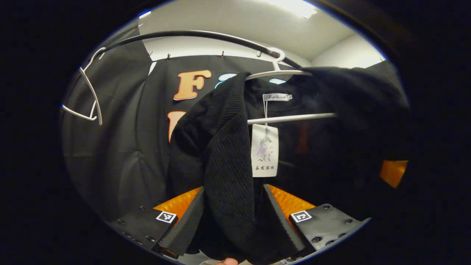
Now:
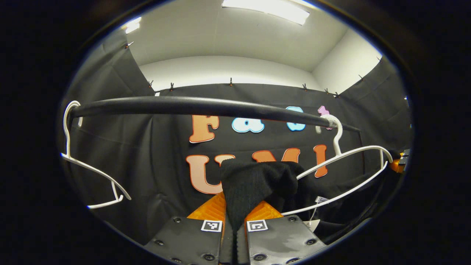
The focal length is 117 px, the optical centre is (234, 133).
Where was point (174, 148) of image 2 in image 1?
[159, 107]
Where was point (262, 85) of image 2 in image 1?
[253, 60]
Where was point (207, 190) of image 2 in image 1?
hidden
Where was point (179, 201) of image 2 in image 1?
[155, 159]
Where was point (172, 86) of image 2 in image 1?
[168, 56]
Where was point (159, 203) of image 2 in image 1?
[136, 160]
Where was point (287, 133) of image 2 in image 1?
hidden
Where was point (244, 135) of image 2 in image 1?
hidden
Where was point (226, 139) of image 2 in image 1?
hidden
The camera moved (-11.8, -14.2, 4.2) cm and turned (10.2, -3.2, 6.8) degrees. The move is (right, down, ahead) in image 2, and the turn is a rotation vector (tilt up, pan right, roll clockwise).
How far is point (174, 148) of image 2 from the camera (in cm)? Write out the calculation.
Same point in image 1: (159, 107)
Lens distortion: too large to triangulate
Estimated depth ~ 77.0 cm
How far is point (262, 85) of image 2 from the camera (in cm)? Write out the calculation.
Same point in image 1: (253, 60)
Lens distortion: too large to triangulate
Estimated depth ~ 102.3 cm
